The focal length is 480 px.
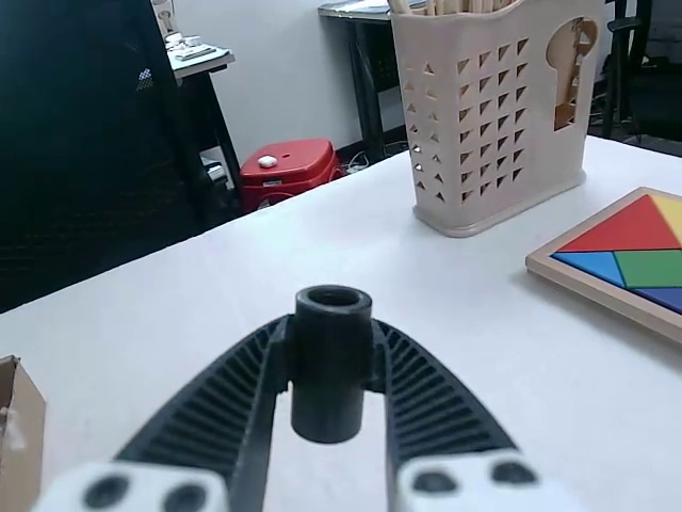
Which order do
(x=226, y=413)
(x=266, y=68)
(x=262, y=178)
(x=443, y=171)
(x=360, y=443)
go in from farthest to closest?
(x=266, y=68), (x=262, y=178), (x=443, y=171), (x=360, y=443), (x=226, y=413)

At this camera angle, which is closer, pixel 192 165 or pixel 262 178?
pixel 192 165

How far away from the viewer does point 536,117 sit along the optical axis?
1.031ft

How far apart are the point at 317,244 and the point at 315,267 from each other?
0.099 feet

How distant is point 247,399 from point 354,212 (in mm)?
314

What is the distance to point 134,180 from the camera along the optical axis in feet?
2.34

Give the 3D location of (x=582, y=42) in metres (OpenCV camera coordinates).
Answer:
(0.145, -0.134, 0.303)

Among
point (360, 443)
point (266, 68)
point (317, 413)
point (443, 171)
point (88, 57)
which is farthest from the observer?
point (266, 68)

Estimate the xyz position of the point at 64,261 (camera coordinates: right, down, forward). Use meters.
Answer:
(-0.424, 0.008, 0.713)

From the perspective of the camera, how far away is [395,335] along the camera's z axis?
12.4 cm

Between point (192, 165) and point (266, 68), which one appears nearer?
point (192, 165)

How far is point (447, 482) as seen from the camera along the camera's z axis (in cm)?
7.4

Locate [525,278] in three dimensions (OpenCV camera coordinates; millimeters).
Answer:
(106, 14, 292)

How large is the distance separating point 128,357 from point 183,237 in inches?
19.51

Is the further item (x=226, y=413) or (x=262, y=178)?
(x=262, y=178)

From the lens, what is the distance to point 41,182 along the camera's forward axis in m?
0.65

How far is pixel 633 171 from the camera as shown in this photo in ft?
1.19

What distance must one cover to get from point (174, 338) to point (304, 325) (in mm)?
229

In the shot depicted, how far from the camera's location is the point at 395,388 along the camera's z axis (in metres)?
0.10

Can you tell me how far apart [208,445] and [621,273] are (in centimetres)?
24.2

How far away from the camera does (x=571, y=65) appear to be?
1.009ft

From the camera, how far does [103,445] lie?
25.9 centimetres

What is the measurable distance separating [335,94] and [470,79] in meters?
1.47
